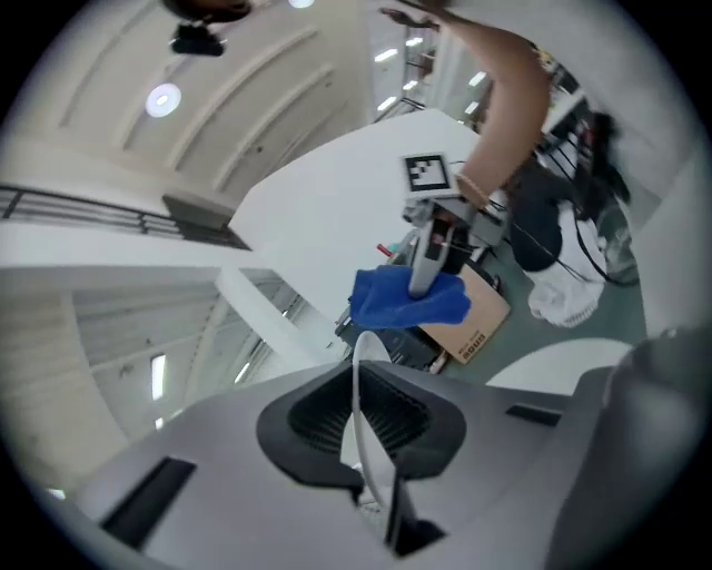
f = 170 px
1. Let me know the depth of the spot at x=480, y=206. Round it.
~18 cm
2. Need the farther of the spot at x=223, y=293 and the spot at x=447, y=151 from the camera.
The spot at x=447, y=151
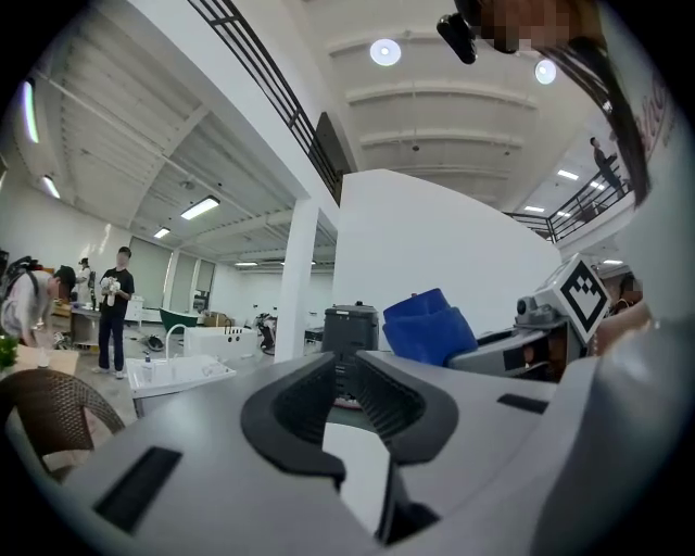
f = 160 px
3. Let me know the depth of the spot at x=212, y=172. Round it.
~161 cm
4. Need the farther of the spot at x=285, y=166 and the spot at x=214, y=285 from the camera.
The spot at x=214, y=285
